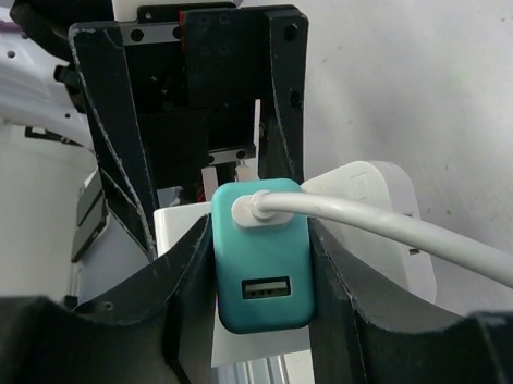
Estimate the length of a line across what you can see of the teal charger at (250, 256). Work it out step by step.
Real size ≈ 2.6 cm
Edges: (214, 259), (310, 252)
Size in pixels = √((310 − 214)² + (259 − 252)²) = 96 px
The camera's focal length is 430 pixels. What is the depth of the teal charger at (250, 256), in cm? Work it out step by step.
Distance = focal length × real size / size in pixels = 430 × 2.6 / 96 = 11.6 cm
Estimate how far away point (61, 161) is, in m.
2.568
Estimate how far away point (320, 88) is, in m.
0.447
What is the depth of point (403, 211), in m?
0.155
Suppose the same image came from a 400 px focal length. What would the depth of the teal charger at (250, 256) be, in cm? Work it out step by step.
Distance = focal length × real size / size in pixels = 400 × 2.6 / 96 = 10.8 cm
